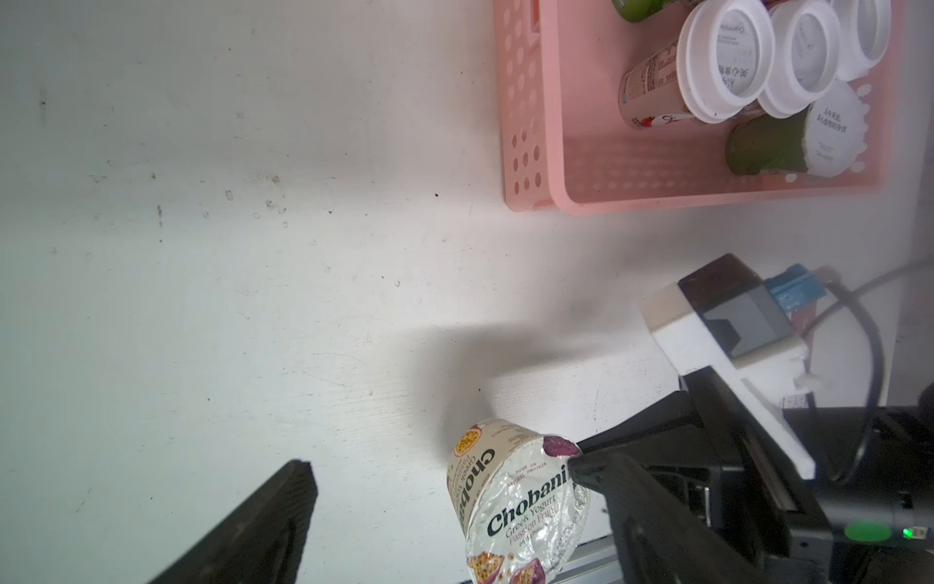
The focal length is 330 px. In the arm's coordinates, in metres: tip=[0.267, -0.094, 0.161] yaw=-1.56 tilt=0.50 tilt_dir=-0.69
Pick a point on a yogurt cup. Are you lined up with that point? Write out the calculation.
Yogurt cup: pixel (520, 503)
Where the gripper would land: (392, 341)
Gap right in the image ≈ 0.061 m
Gap up in the image ≈ -0.077 m
Image right, in the arm's axes = (cos(yaw), sin(yaw)) = (cos(-1.56), sin(-1.56)) = (0.011, -1.000)
Image up, in the arm's axes = (-sin(yaw), cos(yaw)) = (1.000, 0.011)
Move = gap right × image right + gap up × image up = 0.061 × (0.011, -1.000) + (-0.077) × (1.000, 0.011) = (-0.076, -0.062) m
New position = tip + move = (0.267, -0.094) + (-0.076, -0.062) = (0.191, -0.156) m
Length of the move = √((-0.076)² + (-0.062)²) = 0.098 m
Lined up (within 0.02 m)? 0.098 ≥ 0.02, so no
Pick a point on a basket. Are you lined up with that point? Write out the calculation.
Basket: pixel (604, 177)
Where the gripper would land: (392, 341)
Gap right in the image ≈ 0.182 m
Gap up in the image ≈ 0.120 m
Image right, in the arm's axes = (cos(yaw), sin(yaw)) = (cos(-1.56), sin(-1.56)) = (0.011, -1.000)
Image up, in the arm's axes = (-sin(yaw), cos(yaw)) = (1.000, 0.011)
Move = gap right × image right + gap up × image up = 0.182 × (0.011, -1.000) + 0.120 × (1.000, 0.011) = (0.122, -0.181) m
New position = tip + move = (0.267, -0.094) + (0.122, -0.181) = (0.389, -0.275) m
Length of the move = √(0.122² + (-0.181)²) = 0.218 m
Lined up (within 0.02 m)? 0.218 ≥ 0.02, so no
